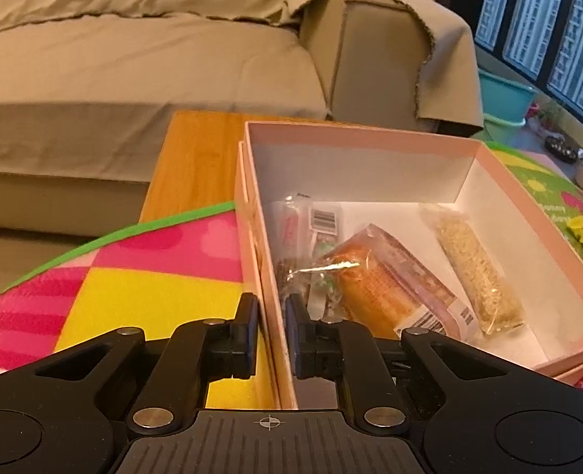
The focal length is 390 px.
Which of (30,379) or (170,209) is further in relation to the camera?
(170,209)

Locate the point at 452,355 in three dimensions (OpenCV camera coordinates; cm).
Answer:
(3.6, 2.7, 8.1)

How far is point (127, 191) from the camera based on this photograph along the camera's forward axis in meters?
0.752

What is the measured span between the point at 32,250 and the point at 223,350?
37.98 inches

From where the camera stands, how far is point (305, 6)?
0.841 metres

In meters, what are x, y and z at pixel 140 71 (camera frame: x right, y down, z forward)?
(-0.291, -0.321, 0.677)

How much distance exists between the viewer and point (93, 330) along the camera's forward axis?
19.5 cm

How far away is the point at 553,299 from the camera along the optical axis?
215mm

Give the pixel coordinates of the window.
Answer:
[582, 34]

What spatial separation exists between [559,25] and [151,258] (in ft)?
10.271

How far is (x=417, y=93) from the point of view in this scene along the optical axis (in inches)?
27.13

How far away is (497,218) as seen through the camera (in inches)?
10.91

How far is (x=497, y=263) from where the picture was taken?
27.3 cm

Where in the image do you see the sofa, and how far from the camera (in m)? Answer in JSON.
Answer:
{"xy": [83, 71], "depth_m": 0.661}

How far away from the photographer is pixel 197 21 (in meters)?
0.958

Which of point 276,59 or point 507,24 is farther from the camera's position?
point 507,24

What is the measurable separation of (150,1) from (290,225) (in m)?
1.112

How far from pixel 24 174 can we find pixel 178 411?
86.4 cm

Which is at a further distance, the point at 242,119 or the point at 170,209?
the point at 242,119
